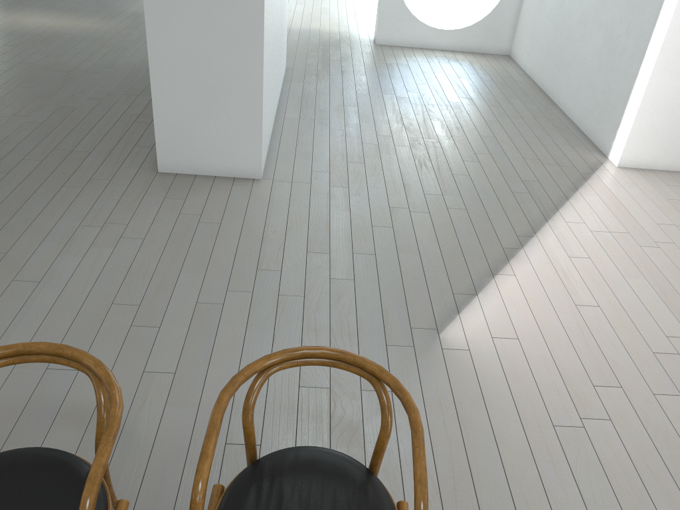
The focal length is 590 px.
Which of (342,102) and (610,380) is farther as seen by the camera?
(342,102)

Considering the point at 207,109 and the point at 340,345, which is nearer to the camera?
the point at 340,345

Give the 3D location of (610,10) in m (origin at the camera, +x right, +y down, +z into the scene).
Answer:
(2.32, -1.95, 5.04)

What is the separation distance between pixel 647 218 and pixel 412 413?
3261 millimetres

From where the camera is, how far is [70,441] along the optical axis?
2150 millimetres

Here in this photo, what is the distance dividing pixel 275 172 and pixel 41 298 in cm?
183

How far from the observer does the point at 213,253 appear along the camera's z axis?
3251 mm

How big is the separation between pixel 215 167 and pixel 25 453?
2677mm

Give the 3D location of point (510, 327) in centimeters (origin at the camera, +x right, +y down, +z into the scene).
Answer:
(85, 45, 292)

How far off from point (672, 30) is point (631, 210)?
1.34m

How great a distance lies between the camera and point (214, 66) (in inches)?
143

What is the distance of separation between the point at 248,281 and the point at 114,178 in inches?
57.0

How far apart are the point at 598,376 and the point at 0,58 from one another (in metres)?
5.97

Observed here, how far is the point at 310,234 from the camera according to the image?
3.51 meters

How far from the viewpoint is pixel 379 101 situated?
563 cm

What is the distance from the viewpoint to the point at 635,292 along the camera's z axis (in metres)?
3.28

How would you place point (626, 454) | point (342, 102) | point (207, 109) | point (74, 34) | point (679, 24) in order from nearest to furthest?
point (626, 454), point (207, 109), point (679, 24), point (342, 102), point (74, 34)

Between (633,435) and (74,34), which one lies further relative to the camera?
(74,34)

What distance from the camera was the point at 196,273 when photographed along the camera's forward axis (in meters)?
3.08

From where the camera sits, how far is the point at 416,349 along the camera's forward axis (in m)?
2.73

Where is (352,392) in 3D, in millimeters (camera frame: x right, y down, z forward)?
(52, 651, 2474)

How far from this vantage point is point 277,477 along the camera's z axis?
154cm

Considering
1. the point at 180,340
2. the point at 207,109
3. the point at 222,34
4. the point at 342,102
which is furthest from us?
the point at 342,102
